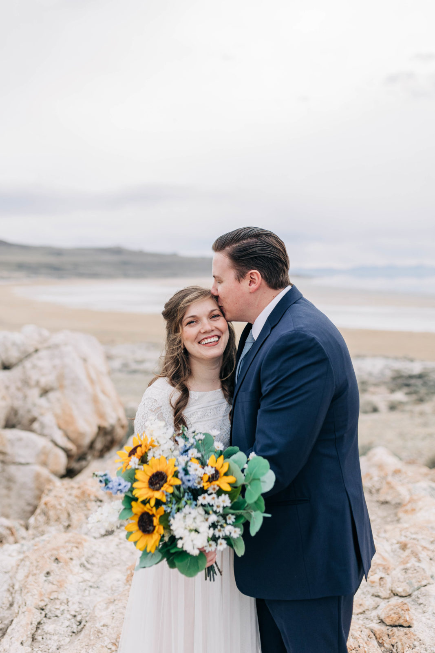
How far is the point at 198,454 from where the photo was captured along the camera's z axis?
2184 mm

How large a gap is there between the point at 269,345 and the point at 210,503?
0.86m

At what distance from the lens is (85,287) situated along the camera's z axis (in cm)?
7244

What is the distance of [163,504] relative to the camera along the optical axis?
2.01 m

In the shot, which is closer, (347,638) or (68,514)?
(347,638)

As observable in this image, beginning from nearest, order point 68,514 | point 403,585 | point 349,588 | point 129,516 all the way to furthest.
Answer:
point 129,516 → point 349,588 → point 403,585 → point 68,514

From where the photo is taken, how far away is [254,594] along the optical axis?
8.21 feet

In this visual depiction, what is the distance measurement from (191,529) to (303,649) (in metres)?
1.14

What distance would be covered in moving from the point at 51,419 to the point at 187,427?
5.12 m

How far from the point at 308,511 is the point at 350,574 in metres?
0.37

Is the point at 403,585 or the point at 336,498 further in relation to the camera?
the point at 403,585

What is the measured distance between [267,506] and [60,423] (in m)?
5.70

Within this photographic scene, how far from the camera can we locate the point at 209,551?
2.20 meters

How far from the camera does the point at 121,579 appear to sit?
3.92 meters

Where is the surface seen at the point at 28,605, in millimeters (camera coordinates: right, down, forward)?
(-1373, 2027, 3475)

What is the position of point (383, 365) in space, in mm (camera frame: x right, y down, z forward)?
(7732, 1819, 22312)

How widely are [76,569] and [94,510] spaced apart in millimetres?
1252

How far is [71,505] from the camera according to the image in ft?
17.1

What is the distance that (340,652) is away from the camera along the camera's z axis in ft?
8.25

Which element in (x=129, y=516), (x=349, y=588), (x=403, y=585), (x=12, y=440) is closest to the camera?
(x=129, y=516)

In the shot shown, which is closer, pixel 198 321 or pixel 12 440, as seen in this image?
pixel 198 321

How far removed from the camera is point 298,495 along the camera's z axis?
2.45 metres

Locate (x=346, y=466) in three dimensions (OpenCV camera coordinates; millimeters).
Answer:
(680, 734, 2512)
